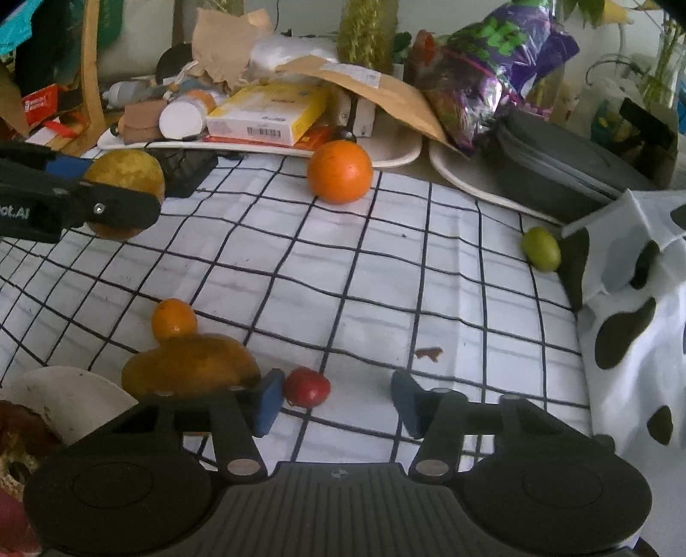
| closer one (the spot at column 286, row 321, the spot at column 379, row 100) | the spot at column 286, row 321 |
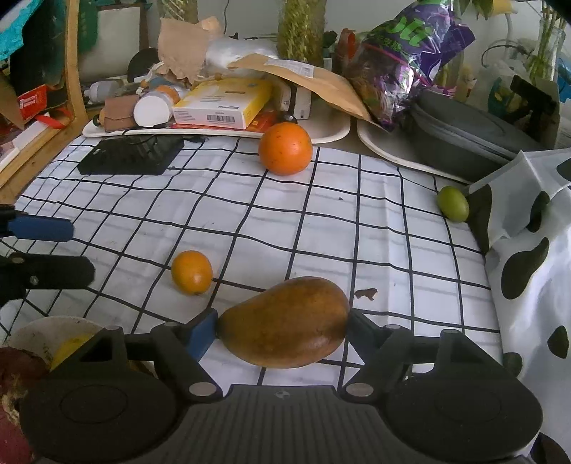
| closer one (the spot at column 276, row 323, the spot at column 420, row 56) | the spot at column 276, row 323 |
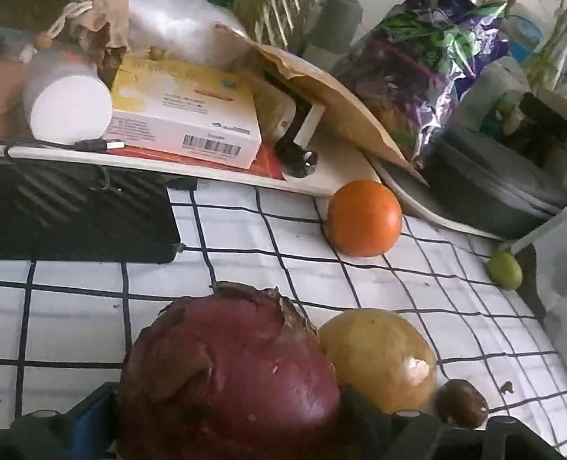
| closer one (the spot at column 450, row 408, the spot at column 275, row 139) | the spot at column 450, row 408 |
